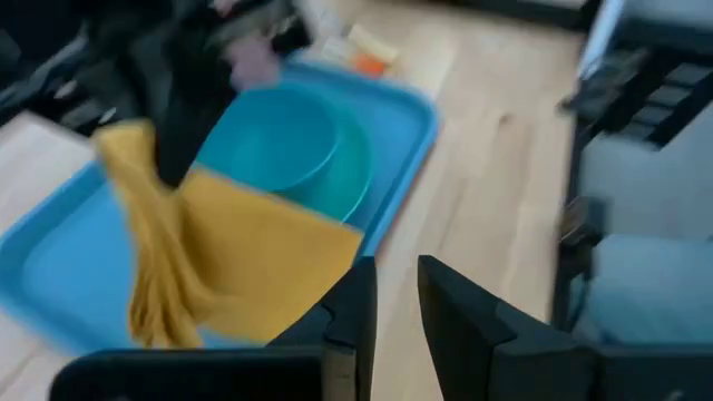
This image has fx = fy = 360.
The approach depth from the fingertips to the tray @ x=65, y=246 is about 24.8 centimetres.
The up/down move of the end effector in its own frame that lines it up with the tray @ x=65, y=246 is 11.9 centimetres down.
